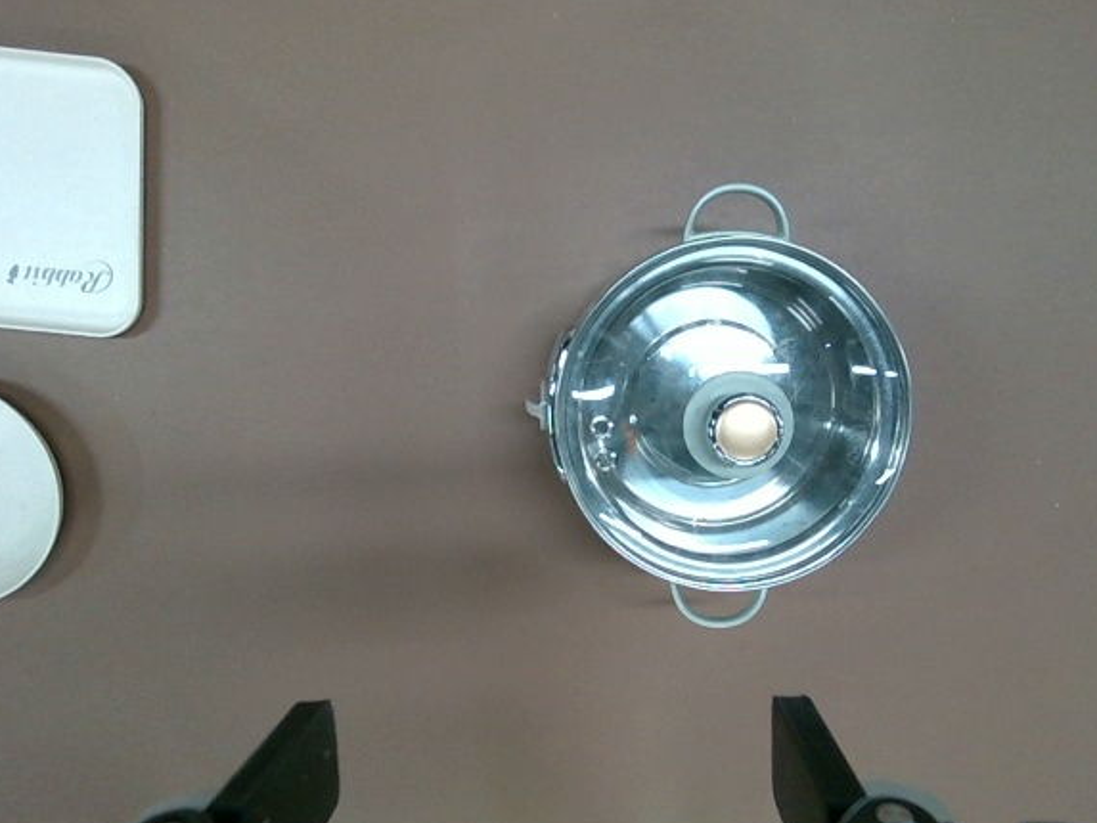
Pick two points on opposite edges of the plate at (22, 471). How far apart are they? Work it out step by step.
Physical size: about 14.4 cm
Edge pixels: (24, 418), (24, 584)
Size in the image = 584 - 418 = 166 px
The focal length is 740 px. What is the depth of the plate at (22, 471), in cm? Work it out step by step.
Distance = focal length * physical size / size in the image = 740 * 14.4 / 166 = 64.2 cm
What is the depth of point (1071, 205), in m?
0.601
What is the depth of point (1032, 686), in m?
0.662
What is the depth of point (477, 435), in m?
0.634
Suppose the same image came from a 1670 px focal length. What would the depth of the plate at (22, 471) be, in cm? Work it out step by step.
Distance = focal length * physical size / size in the image = 1670 * 14.4 / 166 = 144.9 cm
